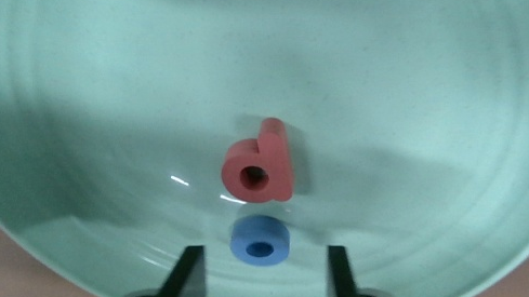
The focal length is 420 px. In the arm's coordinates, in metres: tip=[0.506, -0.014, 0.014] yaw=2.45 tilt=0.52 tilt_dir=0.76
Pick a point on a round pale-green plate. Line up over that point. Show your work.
Round pale-green plate: at (450, 40)
Going straight down, the gripper lands at: (266, 253)
Error right in the image ≈ 0.058 m
Error up in the image ≈ 0.091 m
Image right, in the arm's axes = (cos(yaw), sin(yaw)) = (cos(2.45), sin(2.45)) = (-0.770, 0.638)
Image up, in the arm's axes = (-sin(yaw), cos(yaw)) = (-0.638, -0.770)
Move = error right × image right + error up × image up = 0.058 × (-0.770, 0.638) + 0.091 × (-0.638, -0.770) = (-0.103, -0.033) m
New position = tip + move = (0.506, -0.014) + (-0.103, -0.033) = (0.403, -0.047) m
Length of the move = √((-0.103)² + (-0.033)²) = 0.108 m
Lined up before the move (within 0.02 m)? 0.108 ≥ 0.02, so no
